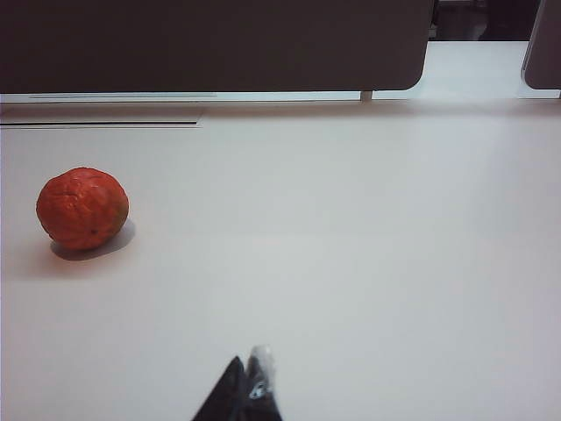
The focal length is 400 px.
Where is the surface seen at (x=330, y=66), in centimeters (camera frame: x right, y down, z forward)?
(8.6, -27.6, 77.1)

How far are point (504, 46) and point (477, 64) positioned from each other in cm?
38.1

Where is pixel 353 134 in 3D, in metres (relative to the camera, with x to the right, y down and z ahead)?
(0.111, -0.121, 0.647)

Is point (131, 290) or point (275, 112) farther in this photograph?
point (275, 112)

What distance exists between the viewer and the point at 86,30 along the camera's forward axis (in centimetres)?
72.8

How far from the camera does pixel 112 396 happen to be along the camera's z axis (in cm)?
25.1

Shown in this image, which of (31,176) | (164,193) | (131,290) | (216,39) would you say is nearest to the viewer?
(131,290)

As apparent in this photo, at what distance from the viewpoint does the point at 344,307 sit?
315mm

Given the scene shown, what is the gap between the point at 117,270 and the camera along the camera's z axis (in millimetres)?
355

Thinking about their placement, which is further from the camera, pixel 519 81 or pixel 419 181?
pixel 519 81

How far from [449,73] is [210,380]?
3.278 feet

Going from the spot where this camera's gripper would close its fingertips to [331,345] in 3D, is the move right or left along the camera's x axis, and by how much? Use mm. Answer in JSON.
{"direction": "right", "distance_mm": 42}

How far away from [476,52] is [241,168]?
3.497ft

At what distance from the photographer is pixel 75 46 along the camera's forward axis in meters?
0.744

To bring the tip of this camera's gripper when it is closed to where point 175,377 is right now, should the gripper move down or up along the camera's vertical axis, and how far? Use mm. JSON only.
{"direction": "down", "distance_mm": 73}

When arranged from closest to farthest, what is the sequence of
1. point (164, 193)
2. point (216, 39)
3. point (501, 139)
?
point (164, 193) → point (501, 139) → point (216, 39)

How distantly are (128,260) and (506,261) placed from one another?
34.5 cm

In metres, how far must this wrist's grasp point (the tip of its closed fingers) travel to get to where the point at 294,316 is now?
0.216

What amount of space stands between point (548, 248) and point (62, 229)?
44.5 centimetres

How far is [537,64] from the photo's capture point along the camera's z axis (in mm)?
772

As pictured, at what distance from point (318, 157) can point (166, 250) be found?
0.273 m

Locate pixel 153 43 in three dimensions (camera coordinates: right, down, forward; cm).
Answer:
(-24.4, -30.7, 74.2)

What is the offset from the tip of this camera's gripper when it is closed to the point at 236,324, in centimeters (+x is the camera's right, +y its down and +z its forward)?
(-2.8, 4.9, 20.5)

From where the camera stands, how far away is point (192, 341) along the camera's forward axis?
0.287 meters

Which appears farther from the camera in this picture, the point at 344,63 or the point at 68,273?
the point at 344,63

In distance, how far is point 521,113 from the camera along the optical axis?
0.733 metres

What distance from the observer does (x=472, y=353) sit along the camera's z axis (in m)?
0.277
